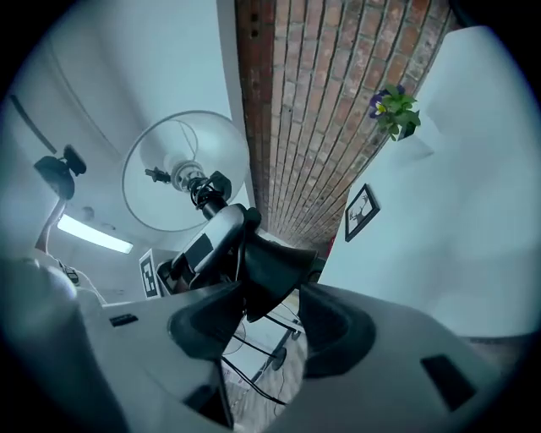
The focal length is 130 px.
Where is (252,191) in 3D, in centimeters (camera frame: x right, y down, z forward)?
(-17.6, -24.4, 122.2)

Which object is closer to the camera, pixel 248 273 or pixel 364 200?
pixel 248 273

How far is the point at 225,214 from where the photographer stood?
0.372 feet

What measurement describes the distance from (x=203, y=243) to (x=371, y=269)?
307mm

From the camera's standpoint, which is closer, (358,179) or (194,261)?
(194,261)

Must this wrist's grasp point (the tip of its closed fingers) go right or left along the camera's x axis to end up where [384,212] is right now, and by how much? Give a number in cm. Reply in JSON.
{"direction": "right", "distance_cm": 29.8}

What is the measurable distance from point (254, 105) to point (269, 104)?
0.090 metres

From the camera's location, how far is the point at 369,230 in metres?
0.296

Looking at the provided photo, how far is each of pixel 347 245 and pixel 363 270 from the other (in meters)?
0.147

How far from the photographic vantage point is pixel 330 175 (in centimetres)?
68.5

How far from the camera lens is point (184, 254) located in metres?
0.114

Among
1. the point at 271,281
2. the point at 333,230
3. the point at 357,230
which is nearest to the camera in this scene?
the point at 271,281

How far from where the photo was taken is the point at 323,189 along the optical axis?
2.638ft

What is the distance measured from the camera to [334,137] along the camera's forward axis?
1.633 feet

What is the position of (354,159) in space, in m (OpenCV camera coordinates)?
(0.407, -0.277, 0.523)

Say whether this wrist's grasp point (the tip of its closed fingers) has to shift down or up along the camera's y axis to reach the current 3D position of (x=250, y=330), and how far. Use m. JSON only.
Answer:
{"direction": "down", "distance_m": 1.907}

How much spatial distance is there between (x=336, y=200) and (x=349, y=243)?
514 mm

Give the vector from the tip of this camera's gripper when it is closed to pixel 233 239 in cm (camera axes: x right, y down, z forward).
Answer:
(-2.7, -3.2, 0.7)

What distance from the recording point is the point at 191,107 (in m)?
0.541

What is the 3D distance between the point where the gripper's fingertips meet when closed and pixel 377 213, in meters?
0.359

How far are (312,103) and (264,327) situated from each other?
270.6 centimetres

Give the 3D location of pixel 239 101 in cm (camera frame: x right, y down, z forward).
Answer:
(-15.3, -57.2, 50.2)

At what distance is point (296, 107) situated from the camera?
1.546 feet

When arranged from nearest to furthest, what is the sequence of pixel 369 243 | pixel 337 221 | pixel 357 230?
pixel 369 243
pixel 357 230
pixel 337 221

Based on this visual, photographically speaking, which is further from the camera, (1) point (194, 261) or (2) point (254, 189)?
(2) point (254, 189)

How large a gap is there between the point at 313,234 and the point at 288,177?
2.620 feet

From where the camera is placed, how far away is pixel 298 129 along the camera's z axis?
0.561m
